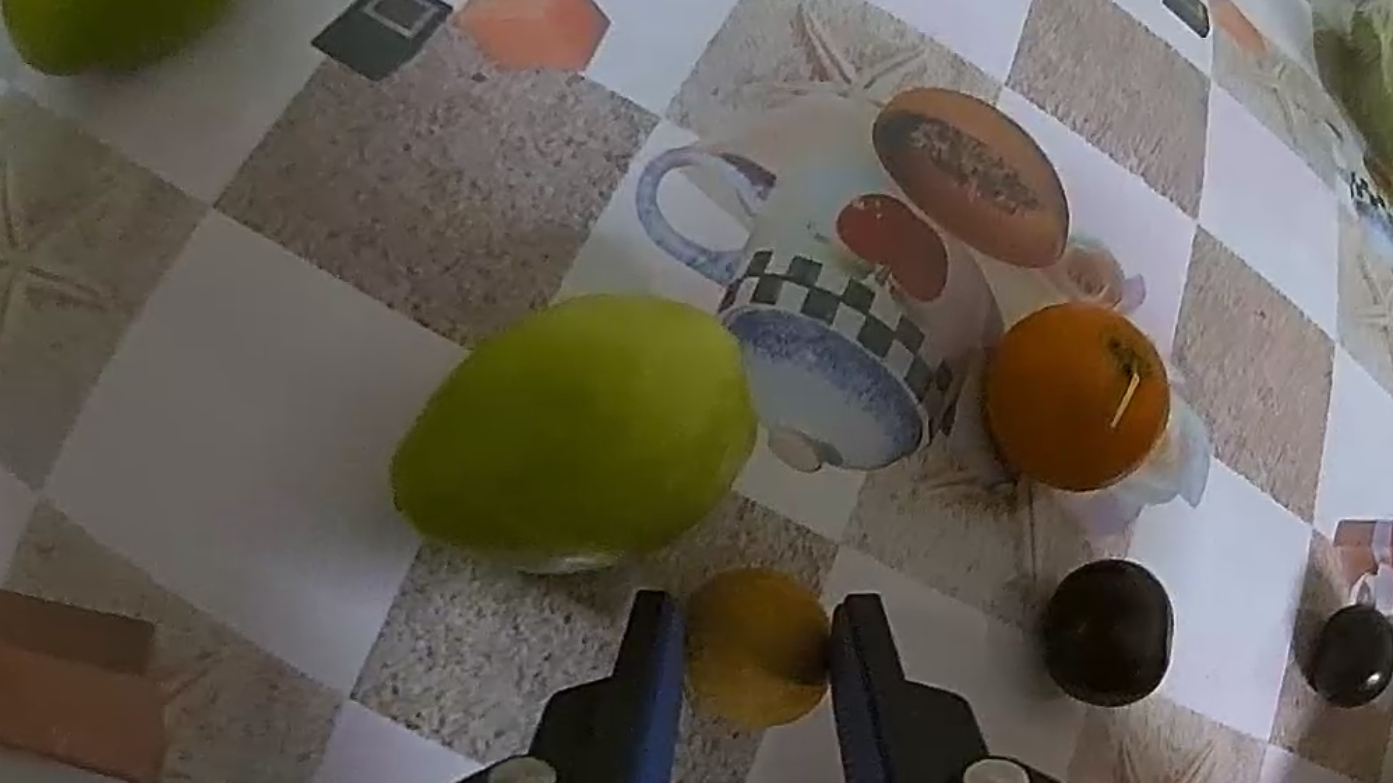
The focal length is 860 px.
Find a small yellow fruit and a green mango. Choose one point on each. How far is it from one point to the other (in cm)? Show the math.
Small yellow fruit: pixel (754, 648), depth ≈ 12.9 cm
Green mango: pixel (579, 452), depth ≈ 11.1 cm
Difference across the image ≈ 3.9 cm
Depth difference = 12.9 − 11.1 = 1.8 cm
Straight-line distance = √(difference across the image² + depth difference²) = √(3.9² + 1.8²) = 4.3 cm
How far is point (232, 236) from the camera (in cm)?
13.4
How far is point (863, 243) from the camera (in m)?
0.175
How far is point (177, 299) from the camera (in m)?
0.128
